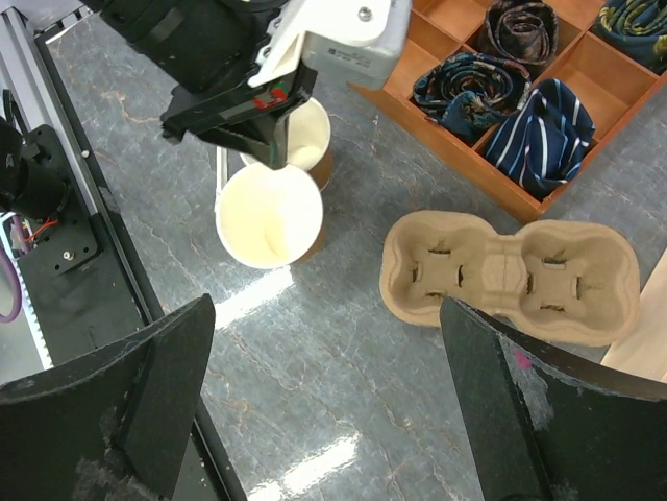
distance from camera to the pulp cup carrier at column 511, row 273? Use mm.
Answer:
approx. 355mm
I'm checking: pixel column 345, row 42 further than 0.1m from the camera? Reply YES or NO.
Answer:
YES
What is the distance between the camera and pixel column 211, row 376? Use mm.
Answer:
approx. 434mm
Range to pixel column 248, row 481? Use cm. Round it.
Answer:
approx. 41cm
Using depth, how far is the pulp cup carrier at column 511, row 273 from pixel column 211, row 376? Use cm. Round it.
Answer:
approx. 32cm
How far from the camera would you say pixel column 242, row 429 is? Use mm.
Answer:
approx. 418mm
